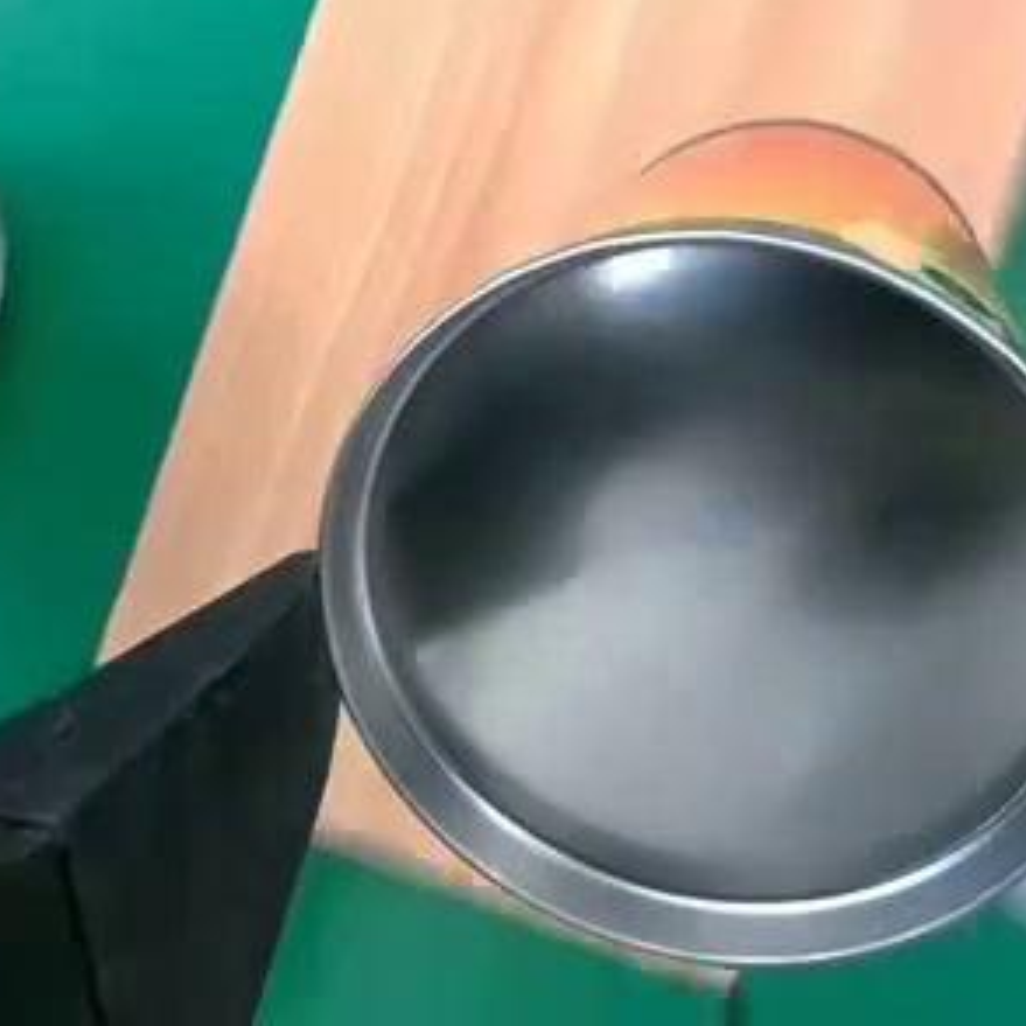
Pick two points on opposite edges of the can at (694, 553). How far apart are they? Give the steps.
Actual size: about 6.5 cm
Opposite edges: (488, 284), (967, 909)
Size in the image = sqrt((967 - 488)^2 + (909 - 284)^2) = 787 px
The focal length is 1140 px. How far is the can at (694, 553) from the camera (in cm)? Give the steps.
Distance = focal length * actual size / size in the image = 1140 * 6.5 / 787 = 9.4 cm
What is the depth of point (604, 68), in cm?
30.7
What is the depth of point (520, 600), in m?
0.098
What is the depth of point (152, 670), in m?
0.079
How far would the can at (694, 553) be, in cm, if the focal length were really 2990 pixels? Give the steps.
Distance = focal length * actual size / size in the image = 2990 * 6.5 / 787 = 24.7 cm
